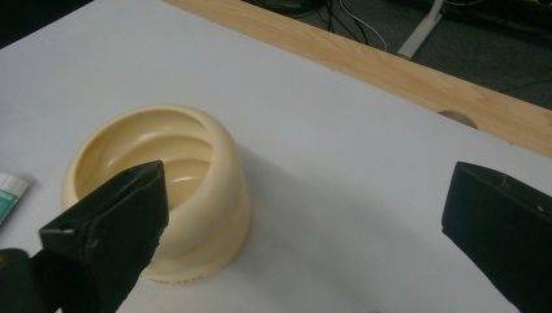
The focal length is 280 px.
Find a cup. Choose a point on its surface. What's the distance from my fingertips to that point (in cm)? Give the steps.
Where the fingertips would meet: pixel (297, 172), depth ≈ 11.2 cm
Cup: pixel (215, 176), depth ≈ 15.4 cm
Ahead = object depth − fingertip depth = 15.4 − 11.2 = 4.2 cm
Right of the fingertips ≈ -4.1 cm
Down from the fingertips ≈ 0.5 cm
Distance = √(ahead² + right² + down²) = √(4.2² + (-4.1)² + 0.5²) = 5.9 cm
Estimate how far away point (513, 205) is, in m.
0.065
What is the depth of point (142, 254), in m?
0.073
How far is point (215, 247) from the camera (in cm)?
18.0
